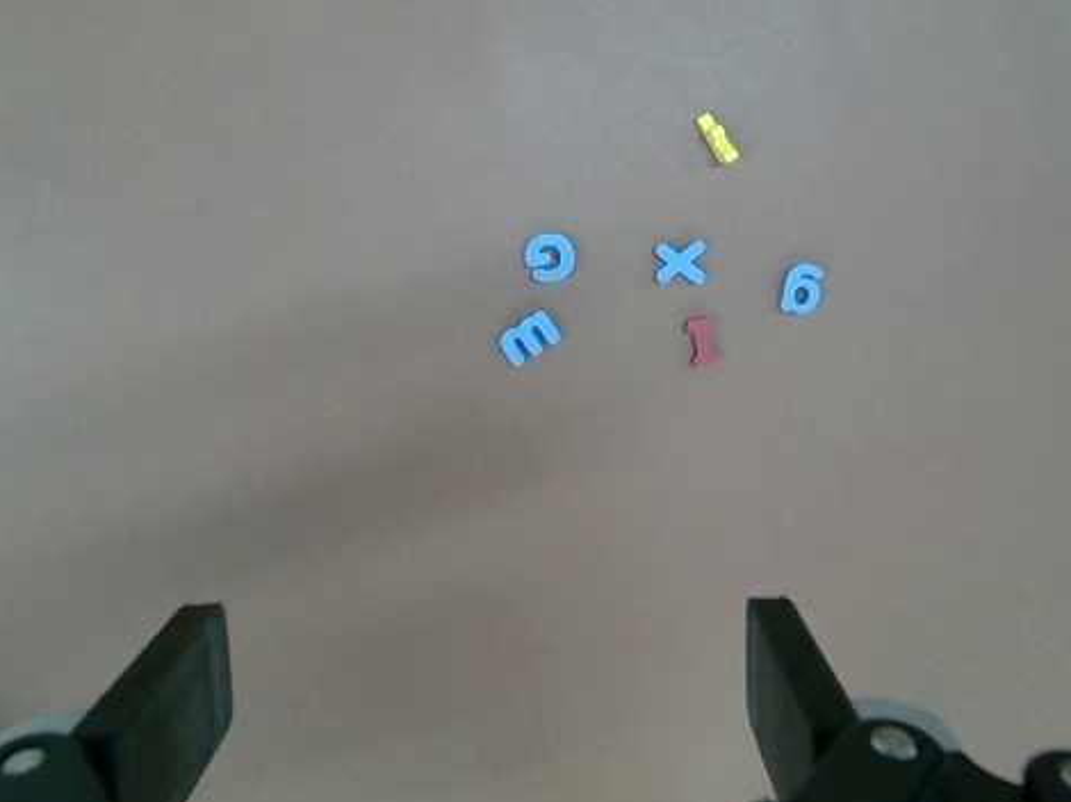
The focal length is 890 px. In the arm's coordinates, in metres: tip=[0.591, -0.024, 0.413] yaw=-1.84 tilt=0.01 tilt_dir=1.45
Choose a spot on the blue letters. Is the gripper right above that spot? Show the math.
Blue letters: at (680, 263)
Where the gripper would land: (532, 310)
Offset right in the image ≈ 0.095 m
Offset up in the image ≈ 0.030 m
Image right, in the arm's axes = (cos(yaw), sin(yaw)) = (cos(-1.84), sin(-1.84)) = (-0.266, -0.964)
Image up, in the arm's axes = (-sin(yaw), cos(yaw)) = (0.964, -0.266)
Move = offset right × image right + offset up × image up = 0.095 × (-0.266, -0.964) + 0.030 × (0.964, -0.266) = (0.004, -0.100) m
Goal = tip + move = (0.591, -0.024) + (0.004, -0.100) = (0.595, -0.124) m
Distance to move = √(0.004² + (-0.100)²) = 0.100 m
Lined up (within 0.02 m)? 0.100 ≥ 0.02, so no
